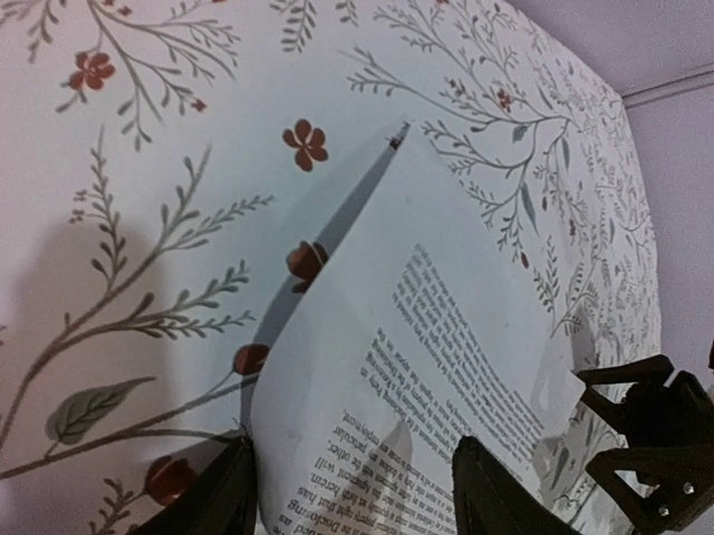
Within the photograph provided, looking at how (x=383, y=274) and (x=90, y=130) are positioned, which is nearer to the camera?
(x=90, y=130)

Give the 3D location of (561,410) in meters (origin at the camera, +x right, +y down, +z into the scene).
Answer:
(0.137, 0.099, 0.213)

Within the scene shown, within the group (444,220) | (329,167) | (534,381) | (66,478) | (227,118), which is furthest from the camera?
(534,381)

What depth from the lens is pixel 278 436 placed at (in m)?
0.10

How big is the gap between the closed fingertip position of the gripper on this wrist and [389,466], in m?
0.04

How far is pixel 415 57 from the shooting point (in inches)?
6.16

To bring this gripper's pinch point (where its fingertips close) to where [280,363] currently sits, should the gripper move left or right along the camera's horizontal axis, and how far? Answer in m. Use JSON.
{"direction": "left", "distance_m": 0.021}

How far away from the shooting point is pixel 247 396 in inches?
3.86

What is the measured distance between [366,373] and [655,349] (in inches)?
22.29

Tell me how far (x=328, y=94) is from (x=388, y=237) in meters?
0.06

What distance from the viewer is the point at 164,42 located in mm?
91

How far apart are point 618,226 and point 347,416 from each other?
36.2 centimetres

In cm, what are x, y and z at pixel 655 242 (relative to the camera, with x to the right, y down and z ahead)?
(52.1, -3.3, 51.6)

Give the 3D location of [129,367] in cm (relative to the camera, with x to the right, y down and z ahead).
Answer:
(-5.6, 2.6, 8.0)

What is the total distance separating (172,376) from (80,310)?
0.03 metres

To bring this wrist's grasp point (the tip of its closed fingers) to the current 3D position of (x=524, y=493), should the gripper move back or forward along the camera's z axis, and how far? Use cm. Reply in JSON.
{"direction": "back", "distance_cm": 2.9}

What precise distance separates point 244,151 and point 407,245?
67 mm

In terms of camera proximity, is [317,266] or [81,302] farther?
[317,266]

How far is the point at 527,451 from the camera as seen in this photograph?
0.602 feet

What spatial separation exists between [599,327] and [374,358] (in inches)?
9.58

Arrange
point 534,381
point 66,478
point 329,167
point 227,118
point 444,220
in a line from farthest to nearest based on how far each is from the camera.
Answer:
point 534,381
point 444,220
point 329,167
point 227,118
point 66,478

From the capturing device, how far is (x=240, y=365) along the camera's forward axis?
98 millimetres

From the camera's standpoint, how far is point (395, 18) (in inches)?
5.98

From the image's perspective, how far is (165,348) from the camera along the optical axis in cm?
8.7

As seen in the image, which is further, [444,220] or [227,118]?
[444,220]

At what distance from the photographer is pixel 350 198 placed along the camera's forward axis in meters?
0.13

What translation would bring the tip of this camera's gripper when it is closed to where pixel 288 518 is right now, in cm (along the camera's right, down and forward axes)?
(-2.0, 2.3, 0.1)
